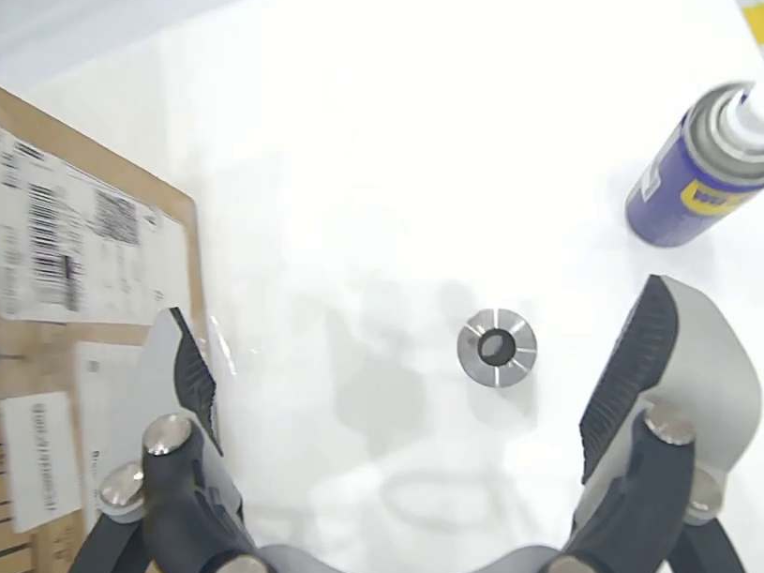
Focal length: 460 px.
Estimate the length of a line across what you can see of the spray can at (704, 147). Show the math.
Physical size ≈ 4.2 cm
Edge pixels: (683, 117), (744, 202)
Size in pixels = √((744 − 683)² + (202 − 117)²) = 105 px
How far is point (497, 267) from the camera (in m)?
0.273
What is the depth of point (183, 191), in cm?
32.2
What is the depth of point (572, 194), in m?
0.273
